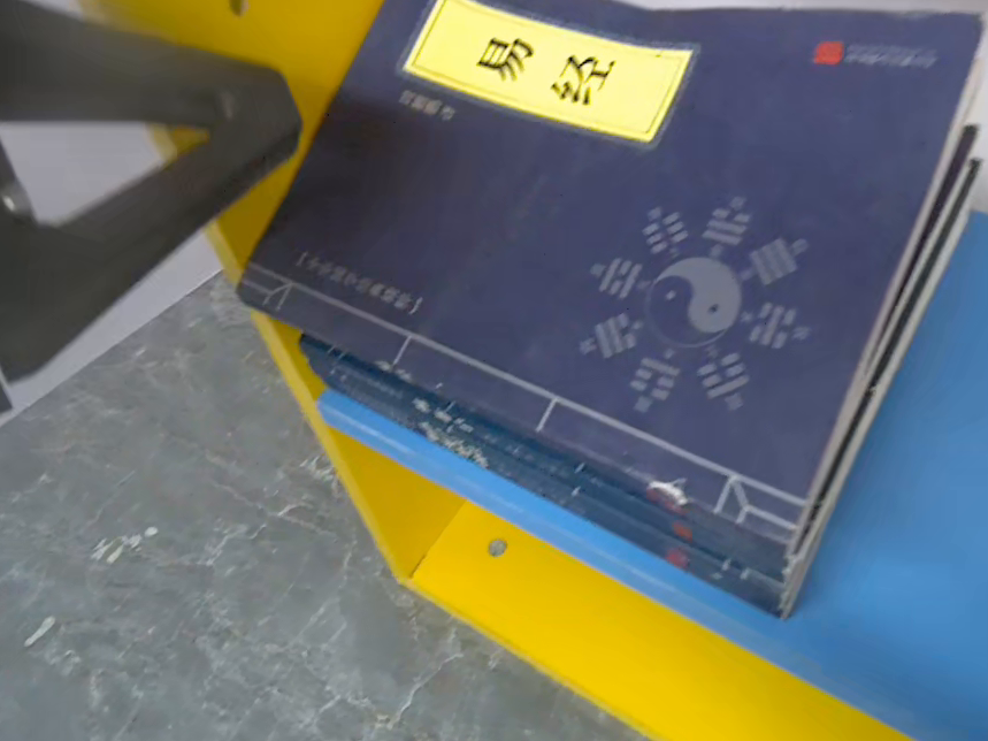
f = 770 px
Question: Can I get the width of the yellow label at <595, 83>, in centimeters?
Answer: 2.9 centimeters

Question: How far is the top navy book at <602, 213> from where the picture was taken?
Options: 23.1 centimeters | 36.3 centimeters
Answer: 23.1 centimeters

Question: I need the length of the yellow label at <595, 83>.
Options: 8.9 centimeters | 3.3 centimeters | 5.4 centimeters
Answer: 8.9 centimeters

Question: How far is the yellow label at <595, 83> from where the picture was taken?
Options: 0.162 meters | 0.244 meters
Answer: 0.244 meters

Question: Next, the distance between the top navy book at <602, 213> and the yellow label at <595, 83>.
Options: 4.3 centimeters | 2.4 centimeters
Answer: 4.3 centimeters

